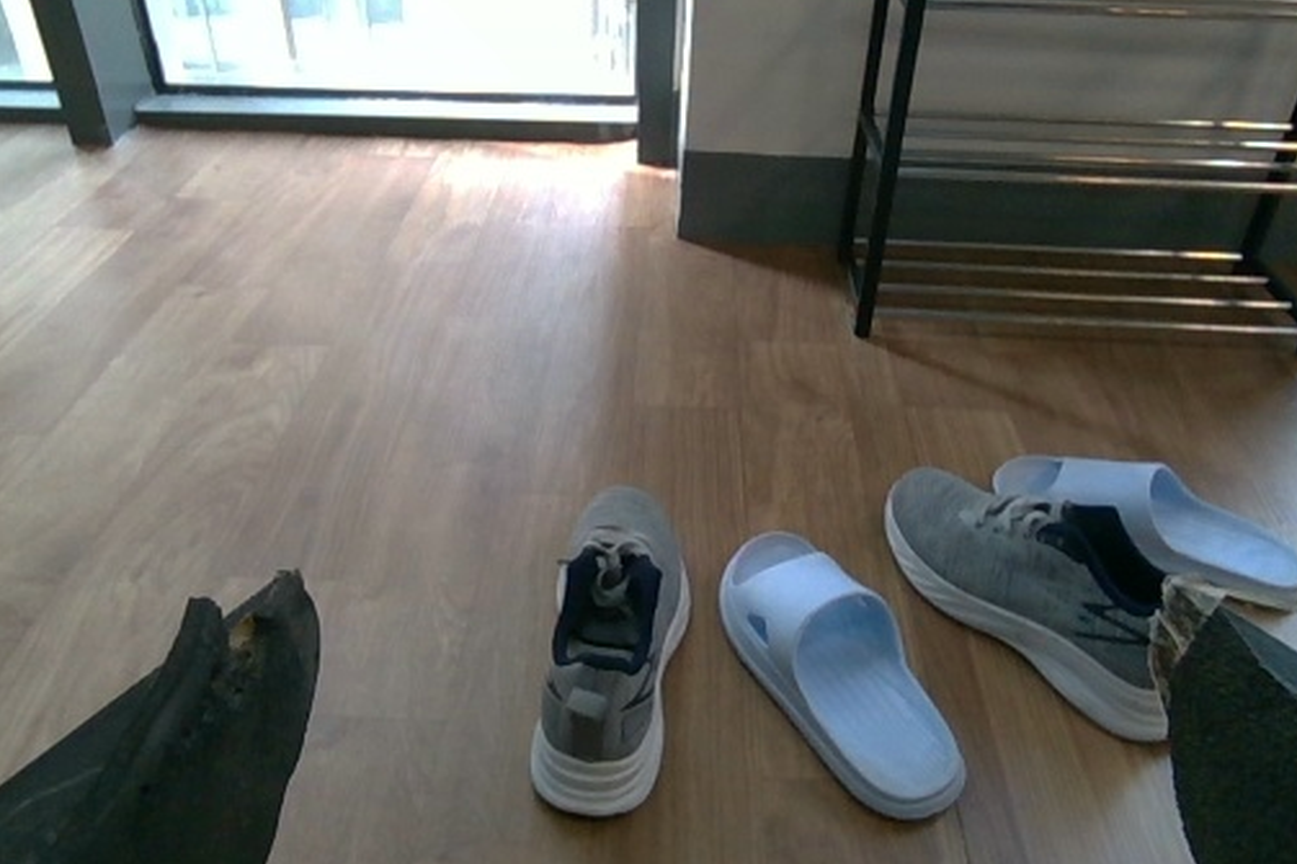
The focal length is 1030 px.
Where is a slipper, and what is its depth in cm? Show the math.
Position in the image: (816, 635)
Edge pixels: (746, 547), (950, 803)
Size in pixels = √((950 - 746)² + (803 - 547)²) = 327 px
Actual size ≈ 22.2 cm
Depth = focal length × actual size / size in pixels = 1030 × 22.2 / 327 = 69.9 cm
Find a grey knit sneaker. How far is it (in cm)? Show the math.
Position in the image: (1043, 573)
Edge pixels: (1007, 642), (1104, 508)
Size in pixels = √((1104 - 1007)² + (642 - 508)²) = 165 px
Actual size ≈ 11.8 cm
Depth = focal length × actual size / size in pixels = 1030 × 11.8 / 165 = 73.7 cm
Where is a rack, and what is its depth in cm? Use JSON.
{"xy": [1220, 290], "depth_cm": 118.5}
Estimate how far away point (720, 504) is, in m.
0.870
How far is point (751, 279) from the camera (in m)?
1.224
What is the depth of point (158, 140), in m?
1.683
